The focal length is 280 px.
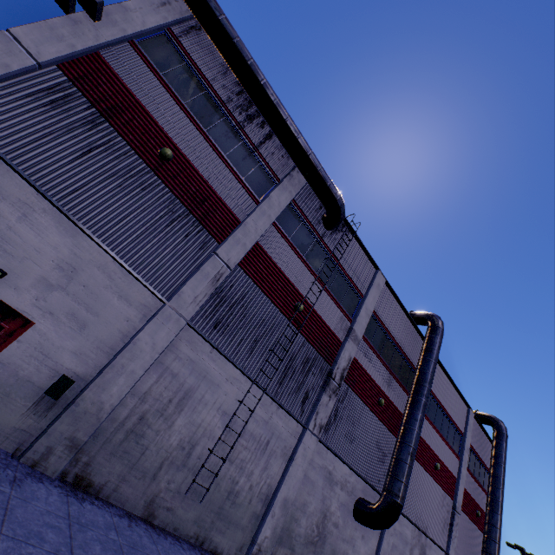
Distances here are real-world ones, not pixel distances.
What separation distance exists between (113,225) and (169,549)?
9.10 metres

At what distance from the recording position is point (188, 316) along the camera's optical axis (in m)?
9.35

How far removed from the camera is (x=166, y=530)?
27.1 ft

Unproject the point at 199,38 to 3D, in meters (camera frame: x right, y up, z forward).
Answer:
(-3.20, 9.75, 11.33)

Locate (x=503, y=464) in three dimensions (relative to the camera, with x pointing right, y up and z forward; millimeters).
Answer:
(17490, -14468, 21484)

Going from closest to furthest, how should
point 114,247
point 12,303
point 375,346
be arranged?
1. point 12,303
2. point 114,247
3. point 375,346

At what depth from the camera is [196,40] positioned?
1124 cm

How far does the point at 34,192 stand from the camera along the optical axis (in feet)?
24.3

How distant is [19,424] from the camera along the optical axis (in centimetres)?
668

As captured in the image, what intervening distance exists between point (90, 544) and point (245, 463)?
18.5ft

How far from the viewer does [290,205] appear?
13477 mm

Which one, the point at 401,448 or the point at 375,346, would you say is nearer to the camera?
the point at 401,448

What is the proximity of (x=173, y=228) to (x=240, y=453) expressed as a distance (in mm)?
8418

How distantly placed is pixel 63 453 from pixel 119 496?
2079mm

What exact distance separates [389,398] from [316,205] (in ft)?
39.3

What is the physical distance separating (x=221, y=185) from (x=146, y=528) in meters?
11.2

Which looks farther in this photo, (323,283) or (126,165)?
(323,283)

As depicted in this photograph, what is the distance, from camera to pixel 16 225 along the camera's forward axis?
711 cm

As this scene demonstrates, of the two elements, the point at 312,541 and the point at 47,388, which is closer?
the point at 47,388

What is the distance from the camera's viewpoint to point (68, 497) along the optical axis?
21.0 feet

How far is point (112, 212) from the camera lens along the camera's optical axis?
852 cm

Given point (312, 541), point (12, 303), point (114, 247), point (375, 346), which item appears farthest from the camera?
point (375, 346)

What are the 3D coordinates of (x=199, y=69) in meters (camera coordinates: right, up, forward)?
(-3.12, 8.35, 11.16)
